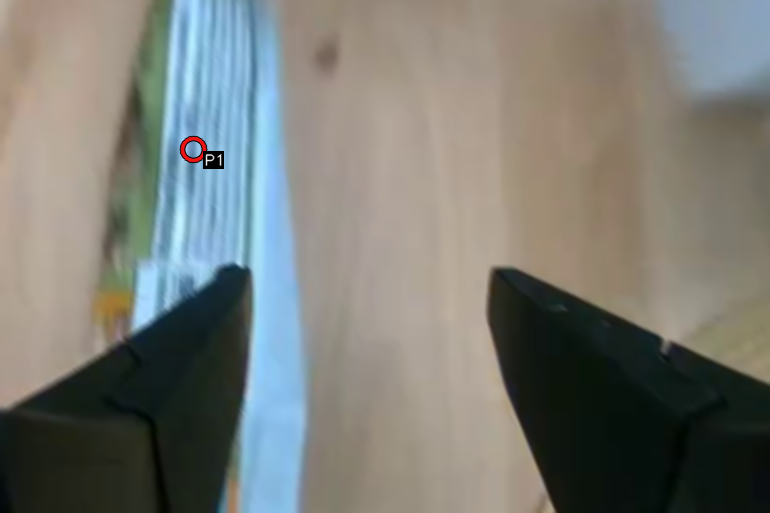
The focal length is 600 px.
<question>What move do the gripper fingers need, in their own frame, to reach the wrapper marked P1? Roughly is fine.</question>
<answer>left by 40 mm; up by 15 mm; forward by 40 mm</answer>
